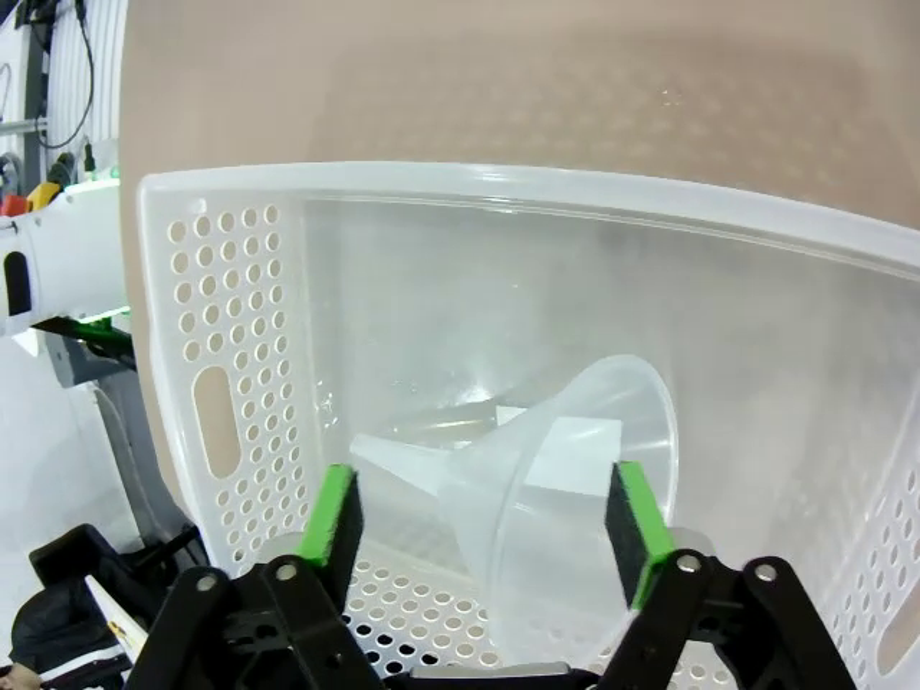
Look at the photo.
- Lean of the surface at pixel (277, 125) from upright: 90°
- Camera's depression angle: 58°
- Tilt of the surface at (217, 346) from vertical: 3°
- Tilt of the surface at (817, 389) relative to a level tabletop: 0°
